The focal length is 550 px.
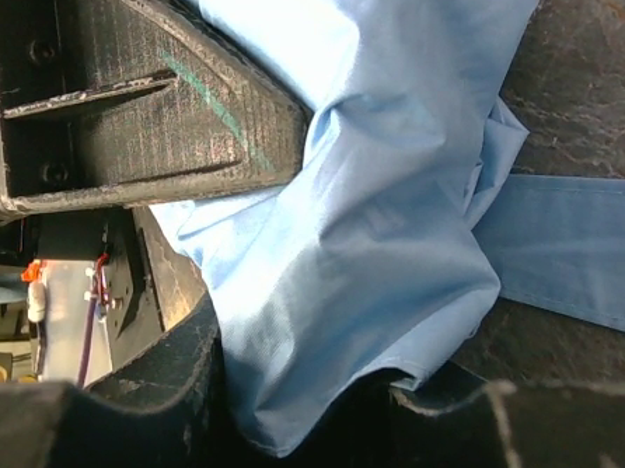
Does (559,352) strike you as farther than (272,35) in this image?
Yes

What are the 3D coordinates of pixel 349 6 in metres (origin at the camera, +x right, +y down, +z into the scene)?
(0.006, -0.036, 0.086)

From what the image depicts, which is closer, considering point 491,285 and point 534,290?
point 491,285

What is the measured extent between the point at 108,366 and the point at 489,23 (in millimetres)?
459

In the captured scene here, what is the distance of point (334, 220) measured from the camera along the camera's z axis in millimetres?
85

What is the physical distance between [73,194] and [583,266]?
0.113 metres

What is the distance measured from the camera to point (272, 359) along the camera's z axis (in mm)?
91

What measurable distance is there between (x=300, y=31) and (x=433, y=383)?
0.061 meters

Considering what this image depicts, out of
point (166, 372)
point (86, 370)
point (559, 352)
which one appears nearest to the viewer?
point (166, 372)

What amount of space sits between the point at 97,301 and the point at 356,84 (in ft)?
1.595

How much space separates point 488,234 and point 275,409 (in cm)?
7.7

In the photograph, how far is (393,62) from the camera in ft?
0.286

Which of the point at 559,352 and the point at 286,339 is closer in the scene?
the point at 286,339

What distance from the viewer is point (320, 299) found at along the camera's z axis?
87 mm

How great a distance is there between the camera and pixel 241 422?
0.096 m

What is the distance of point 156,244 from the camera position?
0.385 metres

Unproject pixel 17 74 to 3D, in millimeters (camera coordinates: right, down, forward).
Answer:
(-70, -38, 127)

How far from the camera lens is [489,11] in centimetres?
9.5

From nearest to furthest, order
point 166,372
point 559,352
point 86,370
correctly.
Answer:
point 166,372
point 559,352
point 86,370

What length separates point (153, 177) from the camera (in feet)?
0.377

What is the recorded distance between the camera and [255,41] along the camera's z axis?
100 mm

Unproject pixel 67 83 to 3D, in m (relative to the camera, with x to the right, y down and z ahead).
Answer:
(-0.061, -0.037, 0.133)
